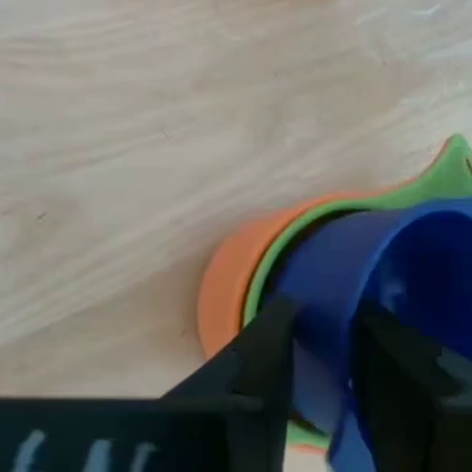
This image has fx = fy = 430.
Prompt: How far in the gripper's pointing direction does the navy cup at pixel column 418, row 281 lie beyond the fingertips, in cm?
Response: 3 centimeters from the fingertips.

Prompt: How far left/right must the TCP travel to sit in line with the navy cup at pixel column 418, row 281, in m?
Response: 0.04 meters to the right to line up with the navy cup at pixel column 418, row 281.

